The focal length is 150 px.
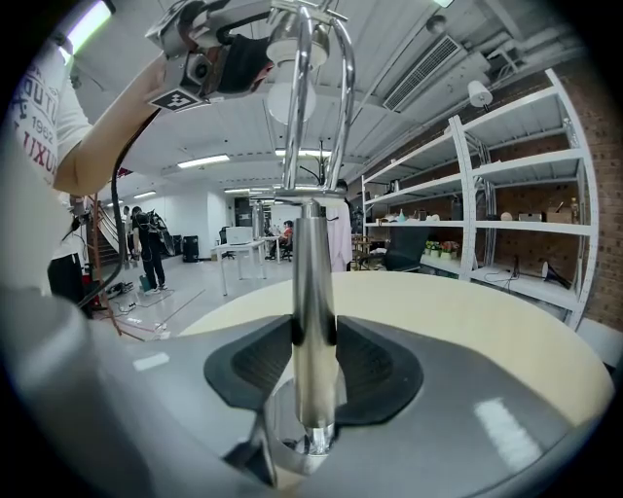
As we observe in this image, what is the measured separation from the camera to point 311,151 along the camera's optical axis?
2536 millimetres

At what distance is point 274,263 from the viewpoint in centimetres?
399.9

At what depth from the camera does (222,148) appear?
2.571 m

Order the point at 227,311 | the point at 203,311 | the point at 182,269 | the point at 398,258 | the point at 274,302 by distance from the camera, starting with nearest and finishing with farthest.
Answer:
the point at 227,311 → the point at 274,302 → the point at 398,258 → the point at 203,311 → the point at 182,269

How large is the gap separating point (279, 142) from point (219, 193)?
328.9 cm

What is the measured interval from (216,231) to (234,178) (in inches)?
75.71

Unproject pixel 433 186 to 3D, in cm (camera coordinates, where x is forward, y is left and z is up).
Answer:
(120.6, -123.4, 60.8)

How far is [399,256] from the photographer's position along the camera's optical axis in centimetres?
130.7

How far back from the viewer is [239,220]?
466.3 centimetres

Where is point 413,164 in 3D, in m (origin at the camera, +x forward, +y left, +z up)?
(1.620, -1.344, 1.090)

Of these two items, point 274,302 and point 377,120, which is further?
point 377,120

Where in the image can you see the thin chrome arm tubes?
(347, 87)

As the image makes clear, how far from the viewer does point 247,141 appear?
8.232 feet

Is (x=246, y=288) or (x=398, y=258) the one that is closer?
(x=398, y=258)

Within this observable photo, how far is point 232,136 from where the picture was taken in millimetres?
2246

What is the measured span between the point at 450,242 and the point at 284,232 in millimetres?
3635

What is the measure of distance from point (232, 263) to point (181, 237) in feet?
6.921

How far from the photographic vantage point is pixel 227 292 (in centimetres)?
214.1
